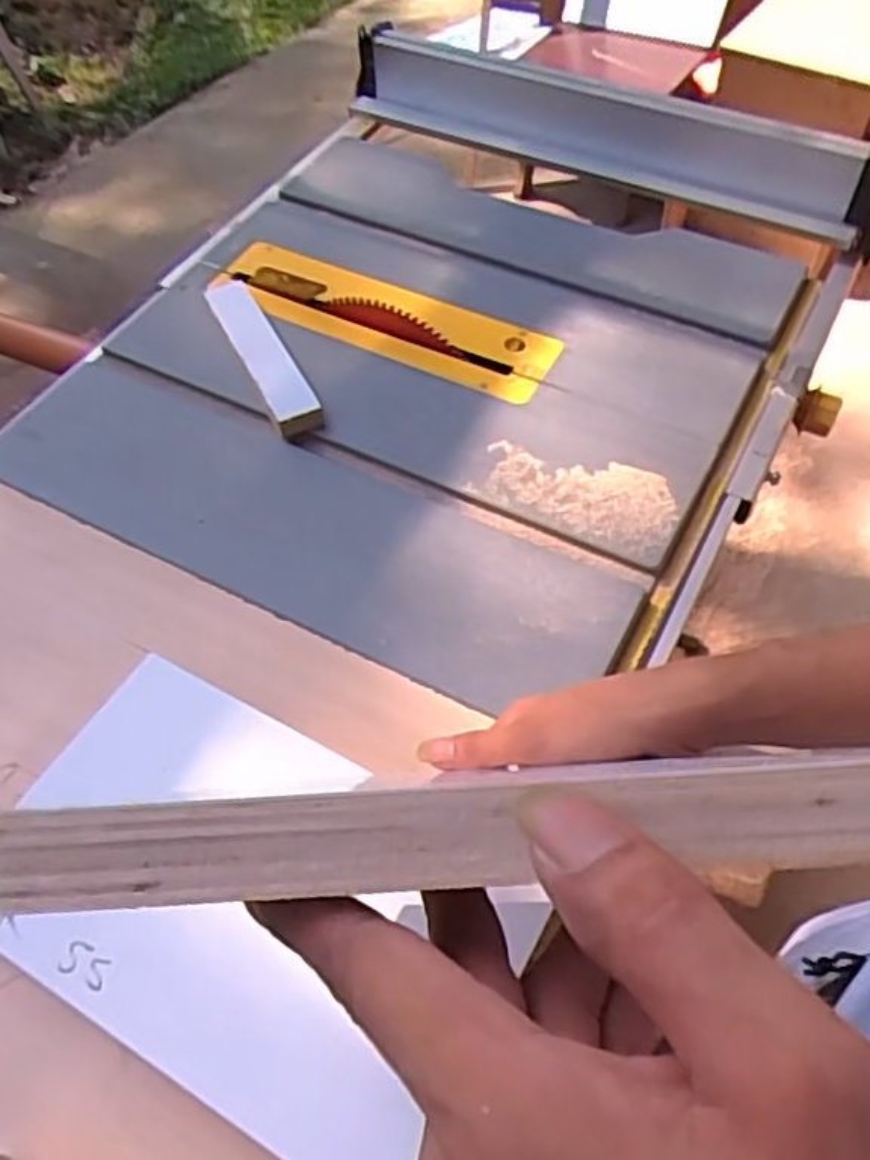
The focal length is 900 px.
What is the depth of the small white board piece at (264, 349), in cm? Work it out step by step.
Edges: (222, 282), (309, 433)
Actual size ≈ 16.0 cm
Apparent size = √((309 - 222)² + (433 - 282)²) = 174 px
Depth = focal length · actual size / apparent size = 900 · 16.0 / 174 = 82.8 cm
